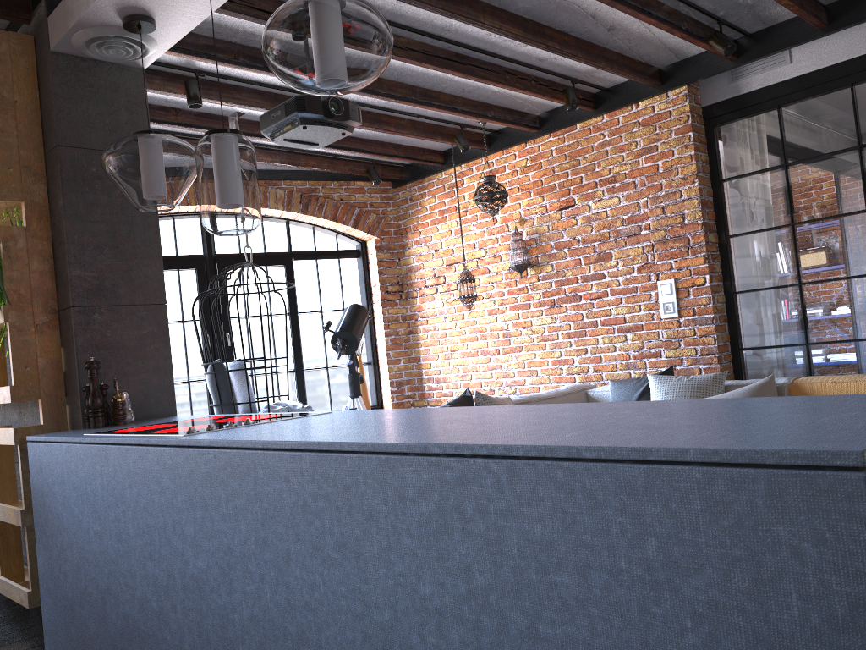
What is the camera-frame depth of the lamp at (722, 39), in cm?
428.0
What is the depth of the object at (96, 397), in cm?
297.3
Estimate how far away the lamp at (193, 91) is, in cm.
423.8
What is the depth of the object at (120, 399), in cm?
304.5
